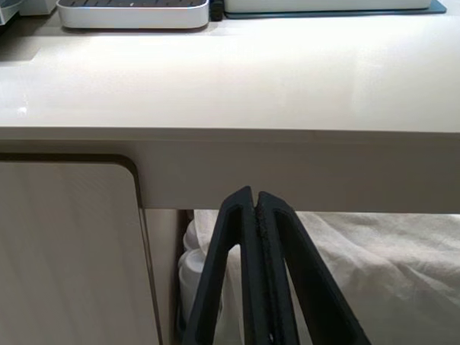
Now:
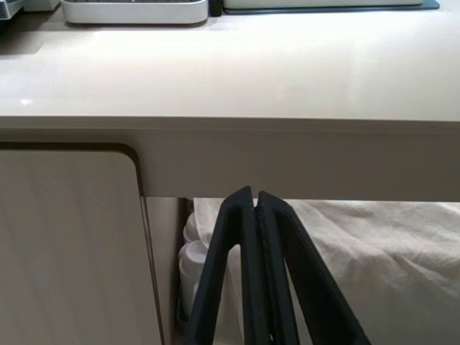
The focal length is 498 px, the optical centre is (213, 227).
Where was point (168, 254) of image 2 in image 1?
[168, 264]
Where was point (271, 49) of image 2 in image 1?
[274, 56]
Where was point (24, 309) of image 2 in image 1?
[20, 321]
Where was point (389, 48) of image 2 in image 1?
[395, 54]
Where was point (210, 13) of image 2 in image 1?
[211, 17]
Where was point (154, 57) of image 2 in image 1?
[154, 64]
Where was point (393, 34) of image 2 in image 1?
[399, 40]
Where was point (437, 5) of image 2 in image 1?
[444, 9]
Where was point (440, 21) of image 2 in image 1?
[447, 26]
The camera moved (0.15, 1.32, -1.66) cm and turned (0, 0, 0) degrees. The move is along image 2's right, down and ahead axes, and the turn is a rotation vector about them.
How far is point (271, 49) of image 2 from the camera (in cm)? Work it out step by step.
Same point in image 1: (274, 56)
Lens distortion: small
Corrected for the turn = (274, 56) rotated by (0, 0, 0) degrees = (274, 56)
Parallax in y = 56 - 49 = 7 px, too small to triangulate
Depth by eye ≈ 57.9 cm
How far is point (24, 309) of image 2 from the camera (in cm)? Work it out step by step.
Same point in image 1: (20, 321)
Lens distortion: small
Corrected for the turn = (20, 321) rotated by (0, 0, 0) degrees = (20, 321)
Parallax in y = 321 - 309 = 12 px
Pixels from centre = 321 - 227 = 94 px
Depth = (focal length × move down - pixels from centre × move ahead) / parallax = (498 × 1.32 - 94 × (-1.66)) / 12 = (657.36 - (-156.04)) / 12 = 813.4 / 12 = 67.8 cm
